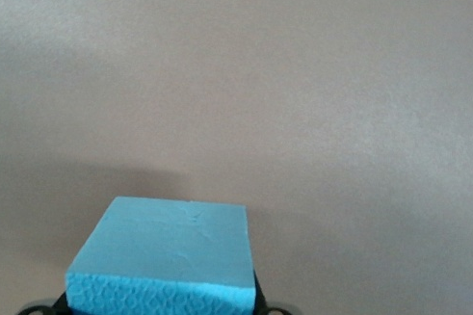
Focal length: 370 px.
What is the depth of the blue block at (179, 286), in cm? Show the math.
True span ≈ 5.8 cm
Edges: (66, 288), (254, 286)
Span in the image = √((254 − 66)² + (288 − 286)²) = 188 px
Depth = focal length × true span / span in the image = 370 × 5.8 / 188 = 11.4 cm
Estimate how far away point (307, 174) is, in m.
0.231
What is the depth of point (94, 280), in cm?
11.4
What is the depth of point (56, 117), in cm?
22.9
